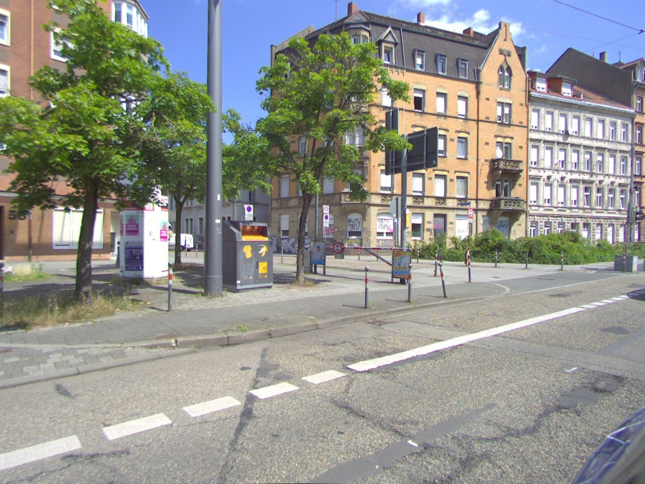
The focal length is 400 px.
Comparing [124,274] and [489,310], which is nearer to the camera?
[489,310]

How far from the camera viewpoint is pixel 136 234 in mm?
11287

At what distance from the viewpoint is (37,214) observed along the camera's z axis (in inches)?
809

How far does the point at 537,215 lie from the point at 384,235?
16587 mm

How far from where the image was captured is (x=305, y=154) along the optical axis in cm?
1235

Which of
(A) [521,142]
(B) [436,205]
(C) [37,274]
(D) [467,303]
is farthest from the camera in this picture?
(A) [521,142]

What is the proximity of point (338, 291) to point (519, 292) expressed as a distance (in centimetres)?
550

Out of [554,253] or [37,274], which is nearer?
[37,274]

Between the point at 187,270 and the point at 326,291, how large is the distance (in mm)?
7063

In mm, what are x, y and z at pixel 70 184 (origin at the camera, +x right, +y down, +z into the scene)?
(-5314, -1170, 8118)

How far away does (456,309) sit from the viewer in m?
9.24

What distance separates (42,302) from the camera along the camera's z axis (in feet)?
23.2

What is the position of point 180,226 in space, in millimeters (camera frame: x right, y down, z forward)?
(-6025, -652, 16593)

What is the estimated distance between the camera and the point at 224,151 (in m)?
11.8

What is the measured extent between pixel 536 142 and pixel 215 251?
127 feet

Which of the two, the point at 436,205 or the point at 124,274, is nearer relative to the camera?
the point at 124,274

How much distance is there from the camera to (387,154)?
14579mm

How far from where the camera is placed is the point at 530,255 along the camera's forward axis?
24443 millimetres

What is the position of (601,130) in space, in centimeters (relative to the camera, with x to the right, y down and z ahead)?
(2847, -1104, 4280)

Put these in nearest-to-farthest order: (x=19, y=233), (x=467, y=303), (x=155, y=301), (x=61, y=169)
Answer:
(x=61, y=169) < (x=155, y=301) < (x=467, y=303) < (x=19, y=233)

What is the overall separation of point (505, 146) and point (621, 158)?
15956mm

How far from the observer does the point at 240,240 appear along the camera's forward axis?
9985 millimetres

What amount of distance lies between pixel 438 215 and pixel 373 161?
7743 mm
